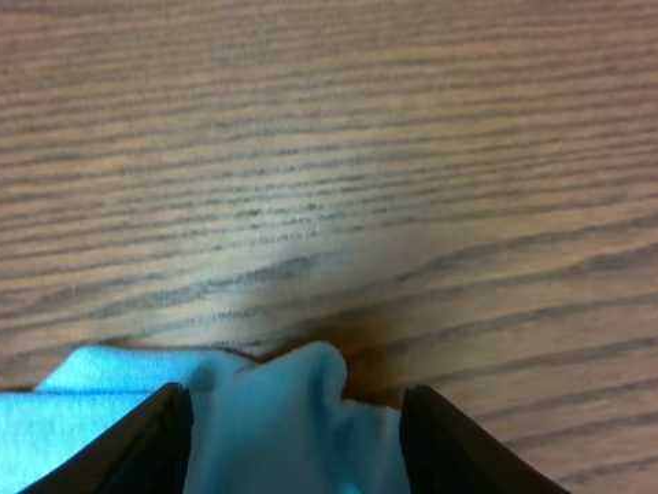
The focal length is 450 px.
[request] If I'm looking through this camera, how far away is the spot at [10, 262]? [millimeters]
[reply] 114
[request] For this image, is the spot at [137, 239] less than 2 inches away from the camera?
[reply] no
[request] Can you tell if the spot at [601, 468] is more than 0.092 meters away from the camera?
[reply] yes
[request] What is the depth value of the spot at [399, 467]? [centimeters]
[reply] 11.0
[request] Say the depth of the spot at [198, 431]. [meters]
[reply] 0.106
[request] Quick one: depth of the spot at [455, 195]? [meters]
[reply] 0.126
